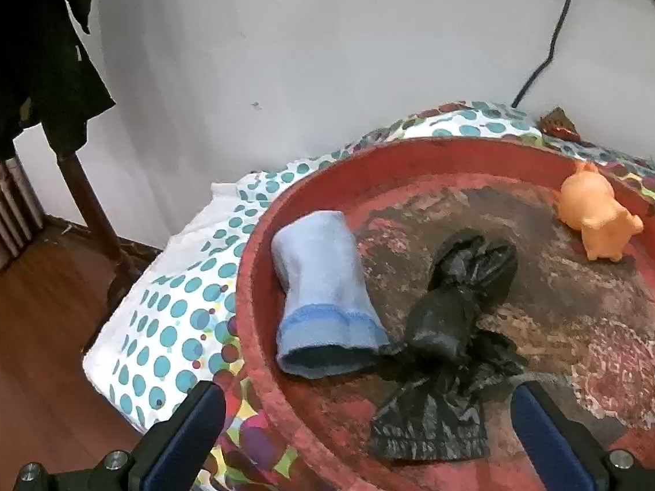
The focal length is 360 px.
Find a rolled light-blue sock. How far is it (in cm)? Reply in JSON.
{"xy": [321, 291], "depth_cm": 16.4}
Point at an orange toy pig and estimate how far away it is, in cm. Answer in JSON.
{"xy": [597, 216], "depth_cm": 20.8}
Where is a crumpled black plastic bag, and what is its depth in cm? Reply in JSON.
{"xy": [450, 331], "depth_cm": 15.1}
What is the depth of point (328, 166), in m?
0.266
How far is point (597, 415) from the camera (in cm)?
14.8
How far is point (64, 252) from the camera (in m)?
1.321
